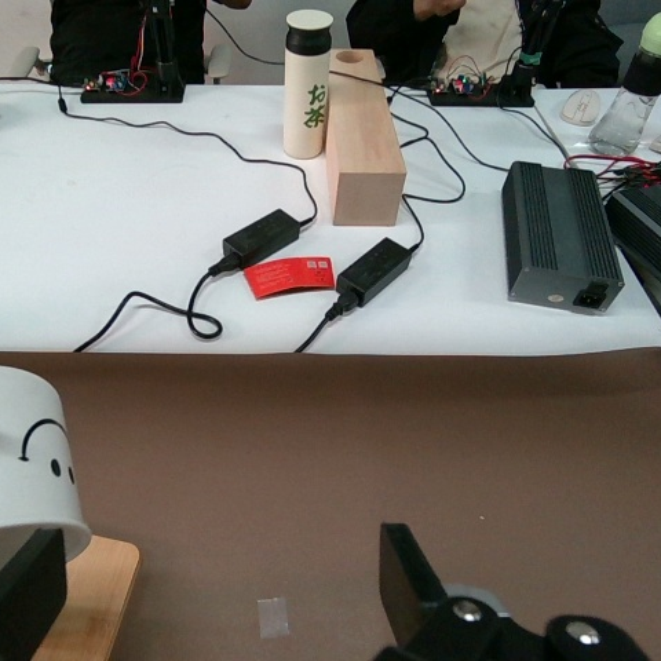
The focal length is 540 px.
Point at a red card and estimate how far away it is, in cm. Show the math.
Position in the image: (287, 276)
Opposite edges: (248, 282), (332, 269)
Apparent span = sqrt((332 - 248)^2 + (282 - 269)^2) = 85 px
Real span: about 11.6 cm
Distance from the camera = focal length * real span / apparent span = 540 * 11.6 / 85 = 73.7 cm
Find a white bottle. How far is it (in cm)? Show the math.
Position in the image: (307, 83)
Opposite edges: (284, 83), (328, 85)
Apparent span = sqrt((328 - 284)^2 + (85 - 83)^2) = 44 px
Real span: about 6.9 cm
Distance from the camera = focal length * real span / apparent span = 540 * 6.9 / 44 = 84.7 cm
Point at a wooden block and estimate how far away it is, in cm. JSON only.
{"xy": [365, 139], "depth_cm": 78.0}
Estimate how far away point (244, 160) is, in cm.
91.1
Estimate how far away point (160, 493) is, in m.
0.524
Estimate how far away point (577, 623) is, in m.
0.099
